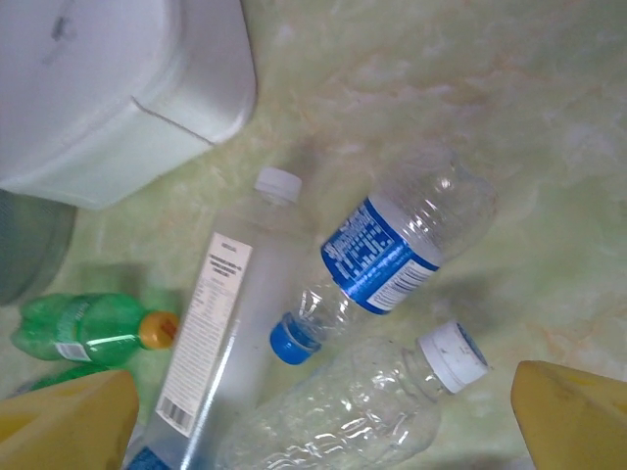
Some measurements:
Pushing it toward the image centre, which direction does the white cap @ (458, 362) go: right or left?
Left.
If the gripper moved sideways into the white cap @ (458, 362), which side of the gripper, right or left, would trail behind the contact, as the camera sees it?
Left.
